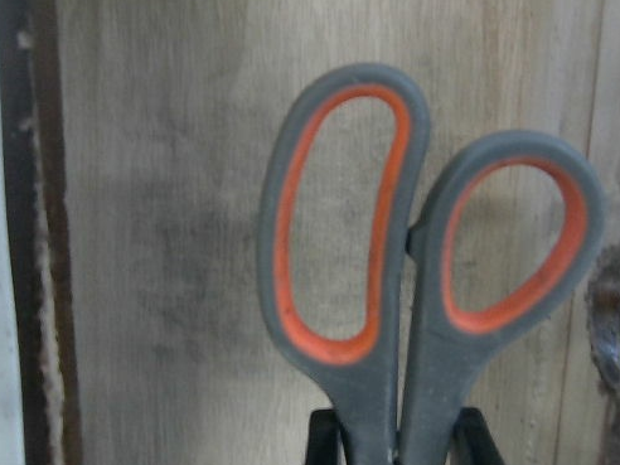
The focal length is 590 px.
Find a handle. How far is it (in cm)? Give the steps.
Location: (355, 368)
Opposite edges: (259, 267), (399, 282)
Span in the image = √((399 − 259)² + (282 − 267)²) = 141 px
Physical span ≈ 3.4 cm
Depth = focal length × physical span ÷ span in the image = 590 × 3.4 ÷ 141 = 14.2 cm
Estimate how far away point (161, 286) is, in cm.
22.2
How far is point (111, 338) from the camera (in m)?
0.225
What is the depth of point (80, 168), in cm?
21.4
